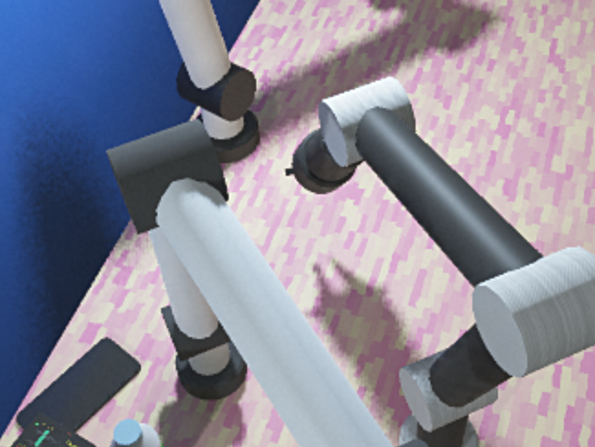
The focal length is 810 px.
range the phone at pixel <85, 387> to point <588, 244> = 70 cm.
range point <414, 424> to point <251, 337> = 45 cm.
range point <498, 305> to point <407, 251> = 60 cm.
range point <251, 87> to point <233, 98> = 4 cm.
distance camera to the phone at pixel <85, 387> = 102 cm.
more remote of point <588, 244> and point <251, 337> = Point <588, 244>.
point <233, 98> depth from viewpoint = 118 cm.
